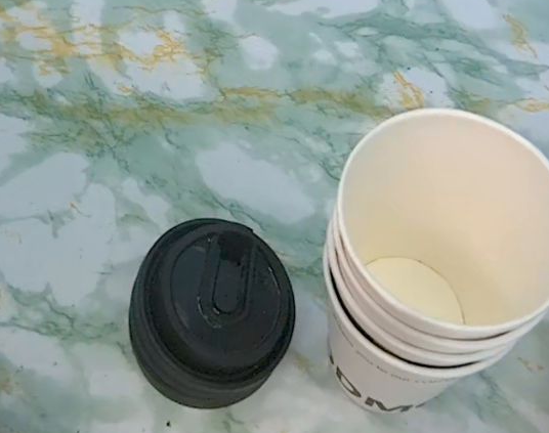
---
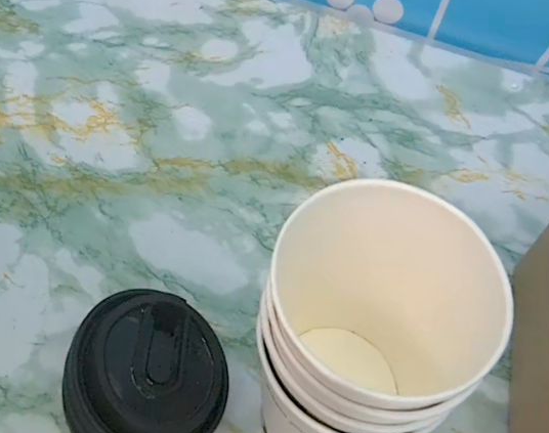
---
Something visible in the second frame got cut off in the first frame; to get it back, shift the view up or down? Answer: up
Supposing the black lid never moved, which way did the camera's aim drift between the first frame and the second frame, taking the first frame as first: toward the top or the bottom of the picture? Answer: the top
